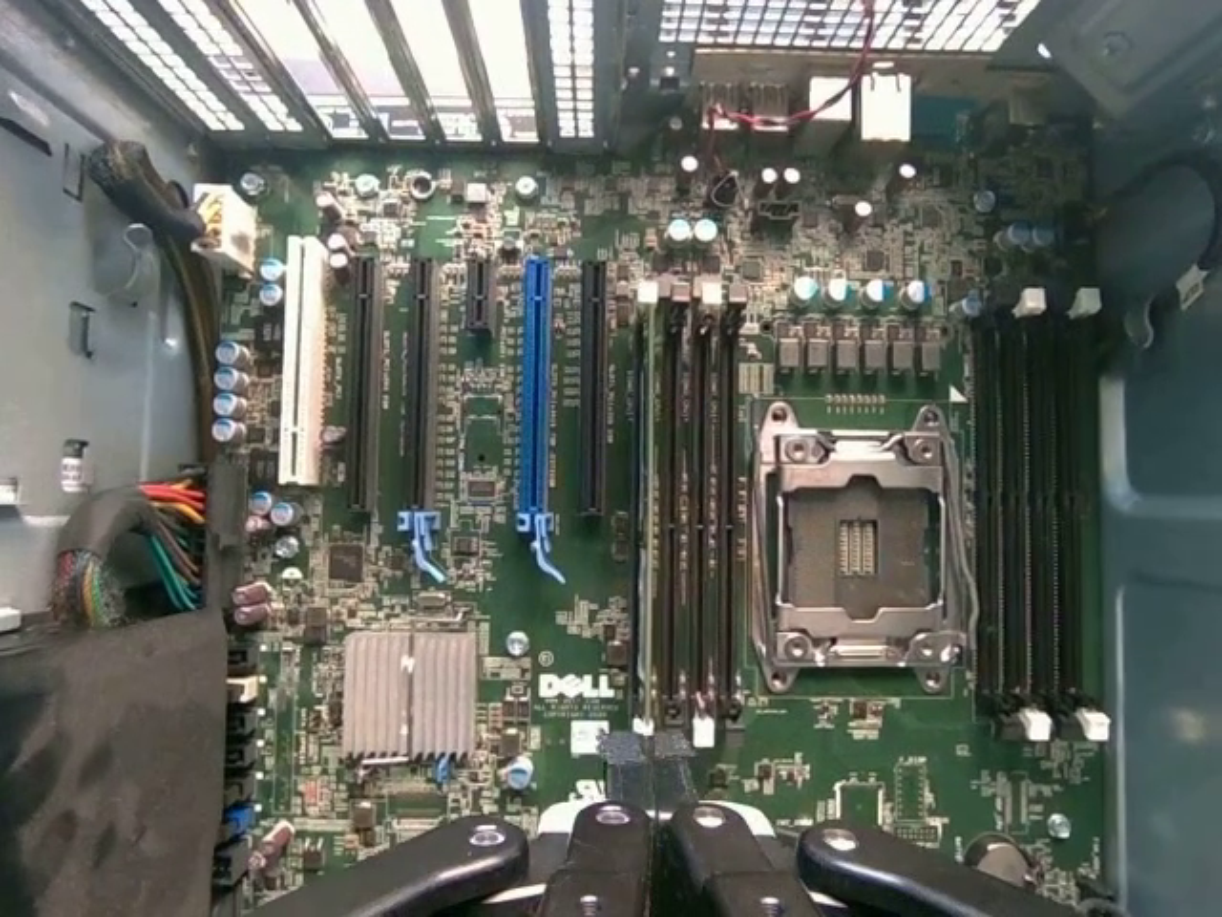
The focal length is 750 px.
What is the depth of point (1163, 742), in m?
0.244
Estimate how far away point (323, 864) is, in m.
0.261
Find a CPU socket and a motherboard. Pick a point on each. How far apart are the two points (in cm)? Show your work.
CPU socket: pixel (850, 516), depth ≈ 26.9 cm
Motherboard: pixel (697, 444), depth ≈ 27.0 cm
Offset across the image ≈ 6.1 cm
Depth offset = 27.0 - 26.9 = 0.1 cm
Total distance = √(offset across the image² + depth offset²) = √(6.1² + 0.1²) = 6.1 cm
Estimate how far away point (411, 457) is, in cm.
26.1
